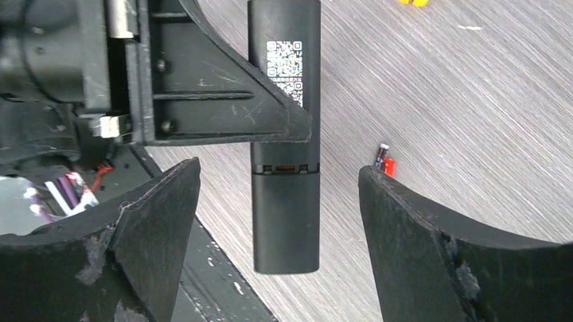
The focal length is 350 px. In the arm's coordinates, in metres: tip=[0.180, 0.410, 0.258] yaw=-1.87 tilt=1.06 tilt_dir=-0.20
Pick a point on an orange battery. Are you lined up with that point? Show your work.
Orange battery: at (388, 162)
Where the gripper would land if lowered straight down: (291, 176)
Error right in the picture ≈ 0.076 m
Error up in the picture ≈ 0.024 m
Picture right, in the arm's axes = (cos(yaw), sin(yaw)) = (cos(-1.87), sin(-1.87)) = (-0.295, -0.956)
Picture up, in the arm's axes = (-sin(yaw), cos(yaw)) = (0.956, -0.295)
Move = error right × picture right + error up × picture up = 0.076 × (-0.295, -0.956) + 0.024 × (0.956, -0.295) = (0.001, -0.080) m
Target = tip + move = (0.180, 0.410) + (0.001, -0.080) = (0.181, 0.330) m
Length of the move = √(0.001² + (-0.080)²) = 0.080 m
Lined up (within 0.02 m)? 0.080 ≥ 0.02, so no
